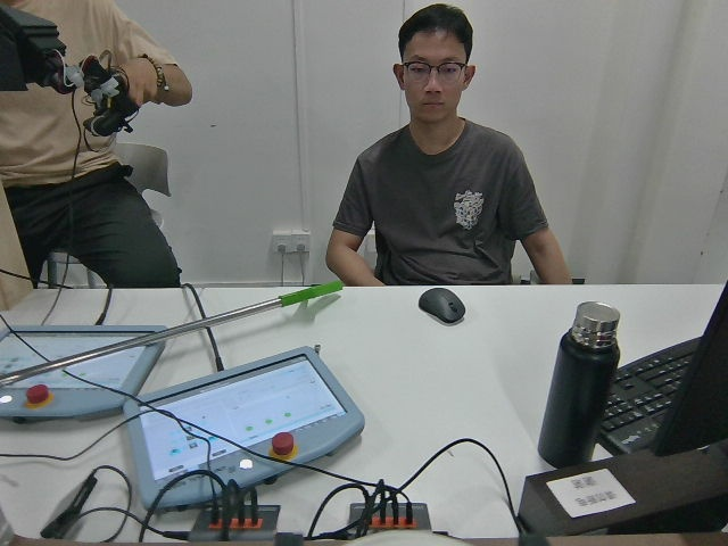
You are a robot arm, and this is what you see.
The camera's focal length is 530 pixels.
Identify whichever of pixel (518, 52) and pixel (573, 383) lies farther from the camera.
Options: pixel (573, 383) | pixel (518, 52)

pixel (518, 52)

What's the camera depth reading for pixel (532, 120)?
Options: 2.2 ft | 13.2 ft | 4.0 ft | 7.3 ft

7.3 ft

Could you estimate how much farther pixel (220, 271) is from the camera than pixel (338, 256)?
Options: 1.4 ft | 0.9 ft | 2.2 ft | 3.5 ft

3.5 ft

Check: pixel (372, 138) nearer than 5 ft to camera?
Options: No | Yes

No

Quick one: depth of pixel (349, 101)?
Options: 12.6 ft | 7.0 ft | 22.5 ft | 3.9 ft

7.0 ft

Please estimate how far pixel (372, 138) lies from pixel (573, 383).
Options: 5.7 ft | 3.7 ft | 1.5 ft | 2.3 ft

5.7 ft

